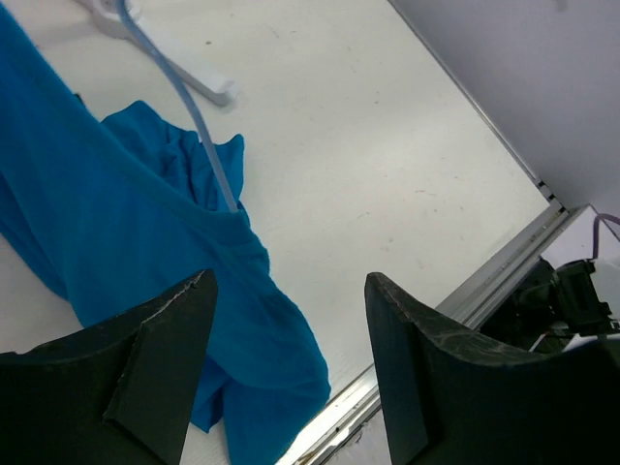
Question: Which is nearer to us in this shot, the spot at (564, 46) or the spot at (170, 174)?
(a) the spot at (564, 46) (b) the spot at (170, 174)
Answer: (b) the spot at (170, 174)

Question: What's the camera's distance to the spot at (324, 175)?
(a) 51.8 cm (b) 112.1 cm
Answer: (a) 51.8 cm

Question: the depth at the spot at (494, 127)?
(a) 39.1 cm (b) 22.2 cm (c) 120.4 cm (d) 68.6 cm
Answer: (d) 68.6 cm

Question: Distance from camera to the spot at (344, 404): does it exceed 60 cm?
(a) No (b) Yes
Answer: (a) No

